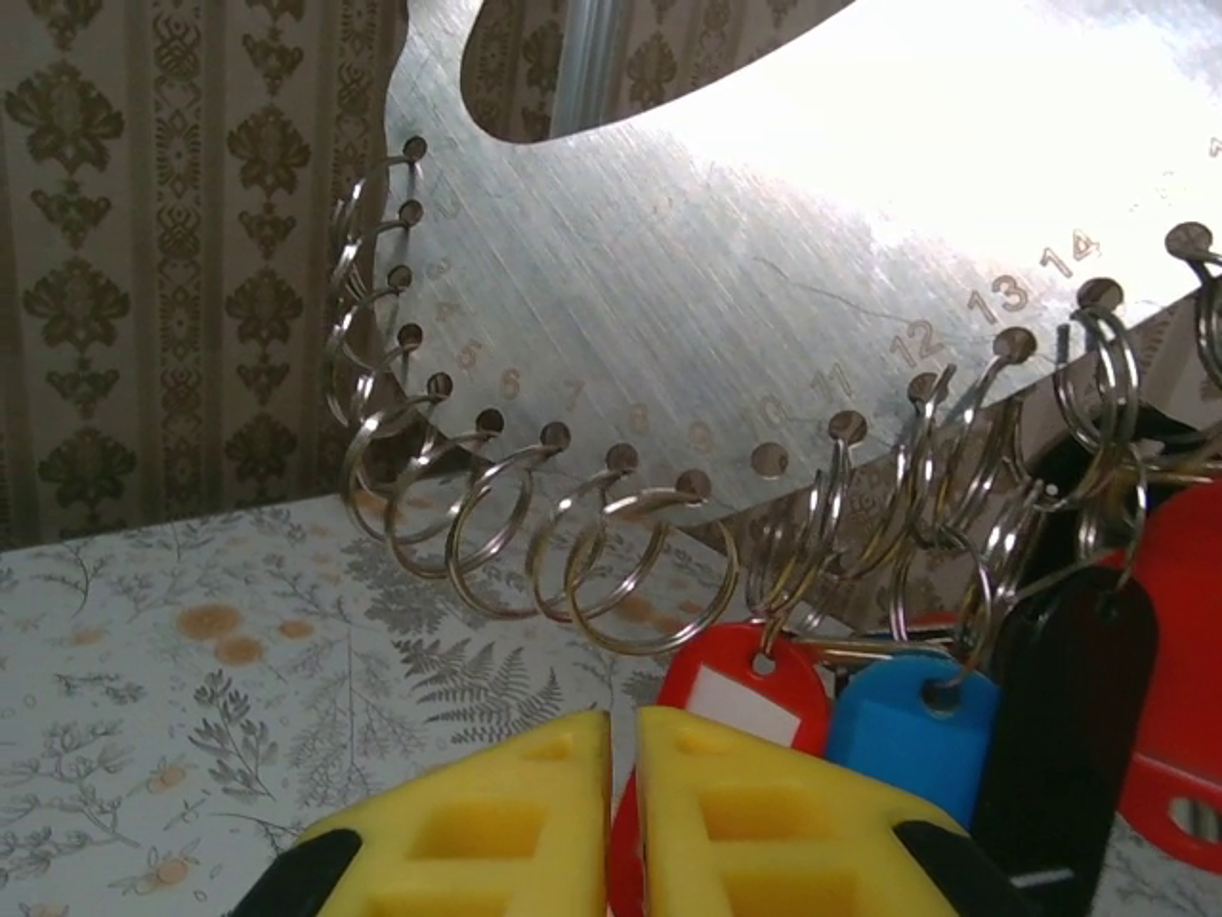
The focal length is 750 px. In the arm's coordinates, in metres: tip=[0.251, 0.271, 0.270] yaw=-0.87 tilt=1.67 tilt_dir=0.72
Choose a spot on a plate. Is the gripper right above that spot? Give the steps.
Plate: pixel (764, 249)
Going straight down, the gripper lands: below the picture
Gap right in the picture ≈ 0.006 m
Gap up in the picture ≈ 0.017 m
Picture right, in the arm's axes = (cos(yaw), sin(yaw)) = (cos(-0.87), sin(-0.87)) = (0.645, -0.764)
Picture up, in the arm's axes = (-sin(yaw), cos(yaw)) = (0.764, 0.645)
Move = gap right · picture right + gap up · picture up = 0.006 · (0.645, -0.764) + 0.017 · (0.764, 0.645) = (0.017, 0.006) m
Goal = tip + move = (0.251, 0.271) + (0.017, 0.006) = (0.268, 0.277) m
Distance to move = √(0.017² + 0.006²) = 0.018 m
Lined up (within 0.02 m)? 0.018 < 0.02, so yes
